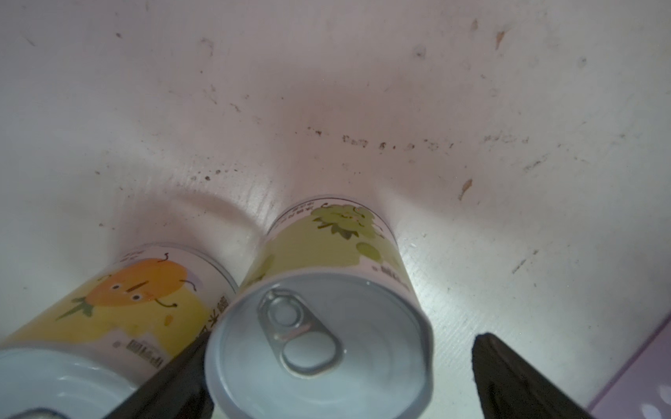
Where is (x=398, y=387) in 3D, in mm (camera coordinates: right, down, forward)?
(20, 52, 84)

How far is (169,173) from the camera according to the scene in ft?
0.42

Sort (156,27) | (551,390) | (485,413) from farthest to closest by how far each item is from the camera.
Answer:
(156,27) > (485,413) > (551,390)

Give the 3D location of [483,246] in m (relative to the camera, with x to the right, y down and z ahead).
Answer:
(0.080, 0.018, 0.140)

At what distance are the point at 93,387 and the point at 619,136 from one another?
23.3cm

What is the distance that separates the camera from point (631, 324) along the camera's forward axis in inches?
6.15

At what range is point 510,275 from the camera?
0.478 feet

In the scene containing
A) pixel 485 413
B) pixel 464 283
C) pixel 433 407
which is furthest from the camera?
pixel 433 407

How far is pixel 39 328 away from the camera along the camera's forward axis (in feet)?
0.30

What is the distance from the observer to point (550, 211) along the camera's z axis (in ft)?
0.44

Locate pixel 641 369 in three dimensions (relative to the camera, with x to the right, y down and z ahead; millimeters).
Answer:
(189, 93, 157)

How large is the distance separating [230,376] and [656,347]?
0.788 feet

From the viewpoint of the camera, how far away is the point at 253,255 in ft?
0.47

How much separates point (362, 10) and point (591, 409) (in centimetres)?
27.2

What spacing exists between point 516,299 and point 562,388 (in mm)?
82

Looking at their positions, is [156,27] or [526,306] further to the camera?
[526,306]

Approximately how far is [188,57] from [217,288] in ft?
0.33

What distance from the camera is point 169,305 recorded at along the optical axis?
0.365 feet

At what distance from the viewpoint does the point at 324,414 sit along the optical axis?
0.09 meters

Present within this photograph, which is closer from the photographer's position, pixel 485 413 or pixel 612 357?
pixel 485 413

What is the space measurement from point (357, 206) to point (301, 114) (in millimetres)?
48

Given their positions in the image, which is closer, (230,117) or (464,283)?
(230,117)

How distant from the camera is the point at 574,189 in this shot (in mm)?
129
